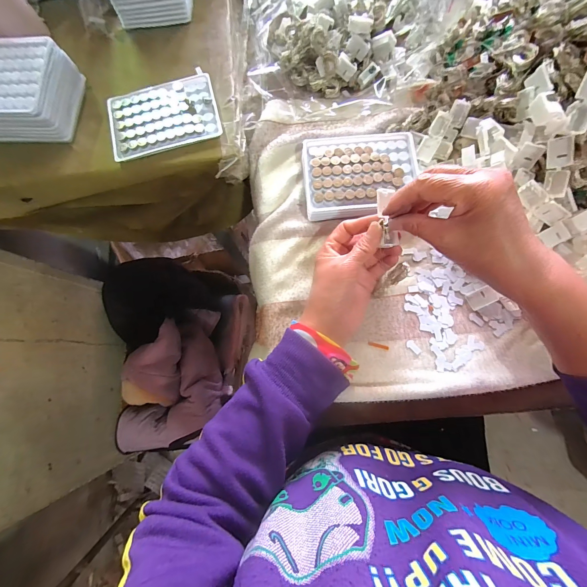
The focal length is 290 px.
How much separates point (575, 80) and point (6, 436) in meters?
0.872

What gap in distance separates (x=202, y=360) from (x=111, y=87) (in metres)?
0.574

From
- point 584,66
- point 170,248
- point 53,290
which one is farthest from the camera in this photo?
point 170,248

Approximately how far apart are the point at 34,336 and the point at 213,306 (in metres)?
0.365

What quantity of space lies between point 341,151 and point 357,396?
27.5 centimetres

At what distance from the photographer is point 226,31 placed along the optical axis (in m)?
0.384

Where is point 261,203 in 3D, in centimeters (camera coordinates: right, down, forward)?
(-3.9, -11.3, 36.3)

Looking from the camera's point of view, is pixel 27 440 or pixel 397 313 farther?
pixel 27 440

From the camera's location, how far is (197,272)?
0.763 m

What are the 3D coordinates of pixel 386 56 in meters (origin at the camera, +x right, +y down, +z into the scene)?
(0.127, -0.326, 0.398)

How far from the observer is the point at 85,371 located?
0.652 meters

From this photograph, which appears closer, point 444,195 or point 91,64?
point 444,195

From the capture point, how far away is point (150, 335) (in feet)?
2.449

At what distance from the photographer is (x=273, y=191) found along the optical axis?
0.361 m

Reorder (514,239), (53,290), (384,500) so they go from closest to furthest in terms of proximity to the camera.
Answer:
1. (514,239)
2. (384,500)
3. (53,290)

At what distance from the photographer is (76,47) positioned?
387 millimetres

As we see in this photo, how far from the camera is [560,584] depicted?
0.544 feet

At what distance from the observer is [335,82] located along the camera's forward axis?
38.2cm

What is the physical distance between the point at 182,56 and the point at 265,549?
0.524m

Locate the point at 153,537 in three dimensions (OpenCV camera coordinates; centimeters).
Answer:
(-10.4, 18.2, 21.6)

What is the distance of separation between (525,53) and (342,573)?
0.467 m

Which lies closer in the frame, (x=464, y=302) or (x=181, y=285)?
(x=464, y=302)

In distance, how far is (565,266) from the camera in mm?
218
